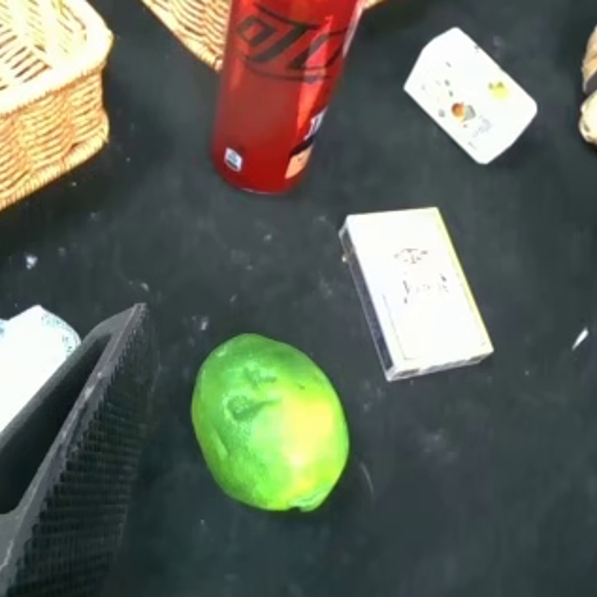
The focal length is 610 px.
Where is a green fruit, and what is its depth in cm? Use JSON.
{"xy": [270, 422], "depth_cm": 24.6}
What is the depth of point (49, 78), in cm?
27.1
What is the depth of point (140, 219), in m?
0.330
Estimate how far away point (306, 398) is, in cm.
25.6
